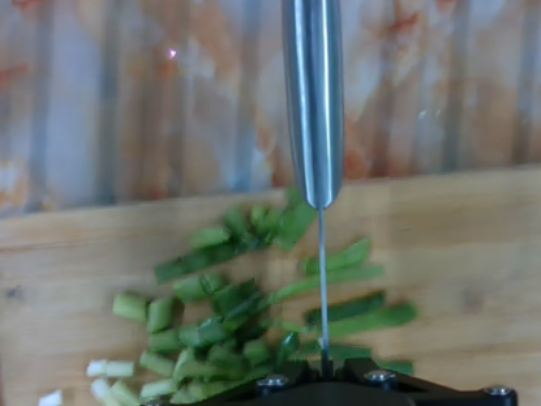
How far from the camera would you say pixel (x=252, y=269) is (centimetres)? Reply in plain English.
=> 33.1 cm from the camera.
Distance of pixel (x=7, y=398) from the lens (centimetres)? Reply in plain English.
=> 34.7 cm, roughly.
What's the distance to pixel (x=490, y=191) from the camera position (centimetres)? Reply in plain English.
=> It's 31.3 cm away.
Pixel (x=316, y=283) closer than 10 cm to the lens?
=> No
